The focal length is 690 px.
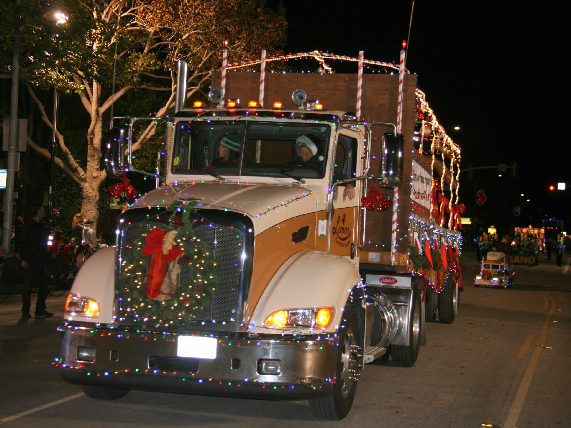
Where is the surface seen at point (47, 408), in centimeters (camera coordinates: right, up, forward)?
(-216, -176, 628)

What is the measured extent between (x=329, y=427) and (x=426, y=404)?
145 cm

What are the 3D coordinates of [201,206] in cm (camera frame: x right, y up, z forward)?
(-71, 6, 582)

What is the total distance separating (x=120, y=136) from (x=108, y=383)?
2836 mm

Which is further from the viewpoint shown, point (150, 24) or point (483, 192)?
point (150, 24)

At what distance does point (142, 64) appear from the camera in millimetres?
22574

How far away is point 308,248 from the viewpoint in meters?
6.65

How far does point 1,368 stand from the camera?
26.1 ft

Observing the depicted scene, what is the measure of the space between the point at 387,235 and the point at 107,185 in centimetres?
2369

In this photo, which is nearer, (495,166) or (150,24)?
(150,24)

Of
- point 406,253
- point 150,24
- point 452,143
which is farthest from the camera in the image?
point 150,24

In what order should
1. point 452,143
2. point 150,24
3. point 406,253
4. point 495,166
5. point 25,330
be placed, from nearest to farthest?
point 406,253 < point 25,330 < point 452,143 < point 150,24 < point 495,166

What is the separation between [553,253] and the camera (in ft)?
227

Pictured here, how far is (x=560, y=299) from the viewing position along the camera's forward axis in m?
19.8

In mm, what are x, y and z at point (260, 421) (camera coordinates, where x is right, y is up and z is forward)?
(-225, -1847, 6161)

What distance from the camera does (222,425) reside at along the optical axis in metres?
5.99

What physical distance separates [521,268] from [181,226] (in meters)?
33.2

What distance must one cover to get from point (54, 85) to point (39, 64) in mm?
2935

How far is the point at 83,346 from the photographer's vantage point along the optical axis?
565 cm

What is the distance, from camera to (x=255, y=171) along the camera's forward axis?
713cm

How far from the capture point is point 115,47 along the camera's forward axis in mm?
19840

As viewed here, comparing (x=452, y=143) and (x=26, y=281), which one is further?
(x=452, y=143)

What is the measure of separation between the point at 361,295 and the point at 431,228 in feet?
16.8
